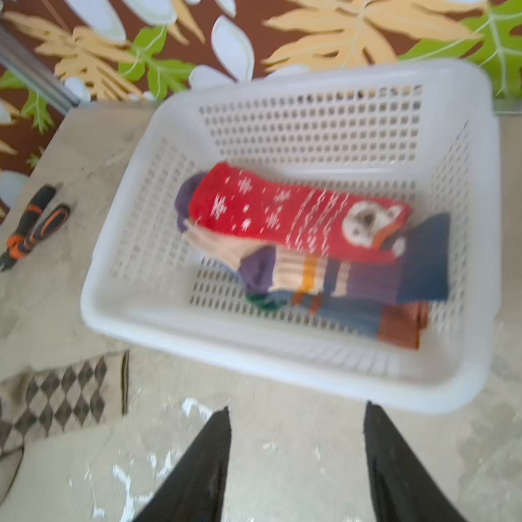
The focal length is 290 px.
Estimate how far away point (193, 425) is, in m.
0.320
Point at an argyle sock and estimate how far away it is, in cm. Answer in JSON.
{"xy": [46, 403], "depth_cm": 38.1}
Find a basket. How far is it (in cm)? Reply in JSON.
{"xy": [391, 131], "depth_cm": 31.6}
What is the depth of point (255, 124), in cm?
35.0
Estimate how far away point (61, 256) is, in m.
0.477
